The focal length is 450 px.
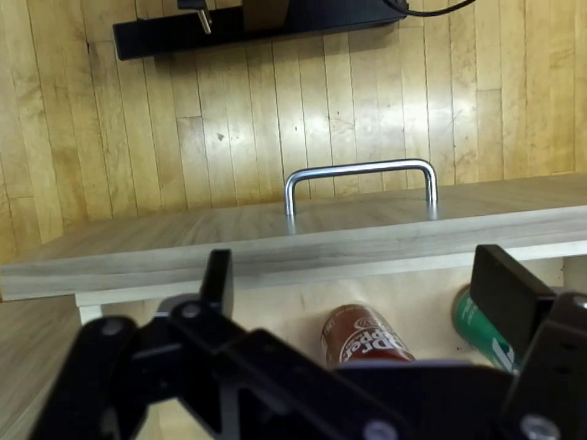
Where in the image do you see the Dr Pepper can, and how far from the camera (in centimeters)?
(362, 337), 30.6 centimeters

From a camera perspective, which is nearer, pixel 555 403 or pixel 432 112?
pixel 555 403

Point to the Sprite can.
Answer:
[484, 333]

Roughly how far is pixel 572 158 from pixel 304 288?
1.002 meters

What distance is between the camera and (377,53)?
3.334 feet

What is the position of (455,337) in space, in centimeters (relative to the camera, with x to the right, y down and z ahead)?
(13.0, 9.5, 37.0)

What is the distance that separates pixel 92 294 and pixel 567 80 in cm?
116.0

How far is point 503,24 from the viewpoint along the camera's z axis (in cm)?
103.0

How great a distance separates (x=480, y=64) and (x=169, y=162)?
0.740 meters

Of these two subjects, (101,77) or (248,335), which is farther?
(101,77)

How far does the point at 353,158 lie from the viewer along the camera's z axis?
1.047 metres

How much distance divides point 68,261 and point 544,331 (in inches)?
8.32

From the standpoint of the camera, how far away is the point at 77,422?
0.260 ft

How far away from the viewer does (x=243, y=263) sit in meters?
0.238

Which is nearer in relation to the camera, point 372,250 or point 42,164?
point 372,250

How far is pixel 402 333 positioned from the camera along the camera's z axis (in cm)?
36.6

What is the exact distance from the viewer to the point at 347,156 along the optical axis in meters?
1.045

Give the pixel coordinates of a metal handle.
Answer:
[362,168]

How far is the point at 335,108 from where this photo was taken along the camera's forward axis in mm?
1026

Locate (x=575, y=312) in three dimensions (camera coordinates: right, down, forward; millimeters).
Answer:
(71, 23, 118)
